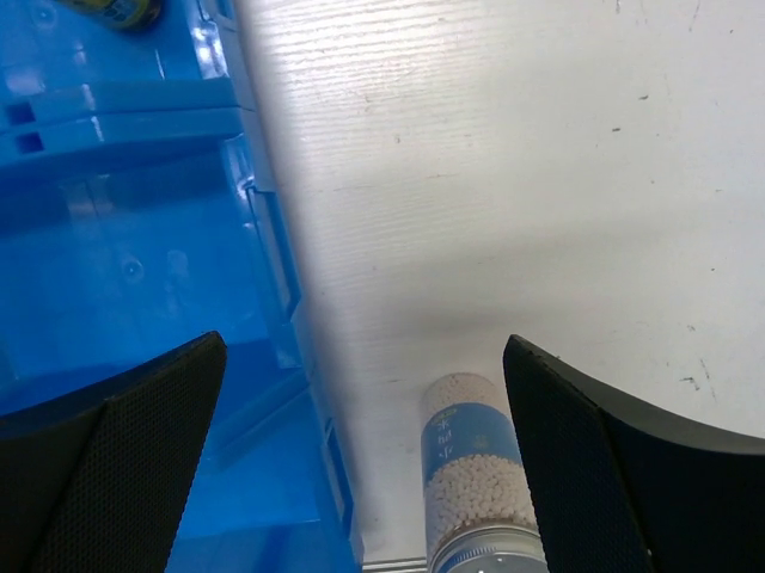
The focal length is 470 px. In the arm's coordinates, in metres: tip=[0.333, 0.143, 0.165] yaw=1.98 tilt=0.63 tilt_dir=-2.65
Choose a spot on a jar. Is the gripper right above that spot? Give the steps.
Jar: pixel (479, 510)
Where the gripper would land: (388, 256)
Offset right in the picture ≈ 0.047 m
Offset up in the picture ≈ -0.087 m
Picture right, in the arm's axes = (cos(yaw), sin(yaw)) = (cos(1.98), sin(1.98)) = (-0.398, 0.917)
Picture up, in the arm's axes = (-sin(yaw), cos(yaw)) = (-0.917, -0.398)
Move = offset right * picture right + offset up * picture up = 0.047 * (-0.398, 0.917) + (-0.087) * (-0.917, -0.398) = (0.061, 0.078) m
New position = tip + move = (0.333, 0.143) + (0.061, 0.078) = (0.394, 0.221) m
Distance to move = sqrt(0.061^2 + 0.078^2) = 0.099 m
Lined up (within 0.02 m)? 0.099 >= 0.02, so no
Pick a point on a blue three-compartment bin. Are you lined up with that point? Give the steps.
Blue three-compartment bin: pixel (145, 241)
Where the gripper would land: (388, 256)
Offset right in the picture ≈ -0.156 m
Offset up in the picture ≈ 0.007 m
Picture right, in the arm's axes = (cos(yaw), sin(yaw)) = (cos(1.98), sin(1.98)) = (-0.398, 0.917)
Picture up, in the arm's axes = (-sin(yaw), cos(yaw)) = (-0.917, -0.398)
Move = offset right * picture right + offset up * picture up = -0.156 * (-0.398, 0.917) + 0.007 * (-0.917, -0.398) = (0.056, -0.146) m
New position = tip + move = (0.333, 0.143) + (0.056, -0.146) = (0.389, -0.003) m
Distance to move = sqrt(0.056^2 + (-0.146)^2) = 0.156 m
Lined up (within 0.02 m)? 0.156 >= 0.02, so no
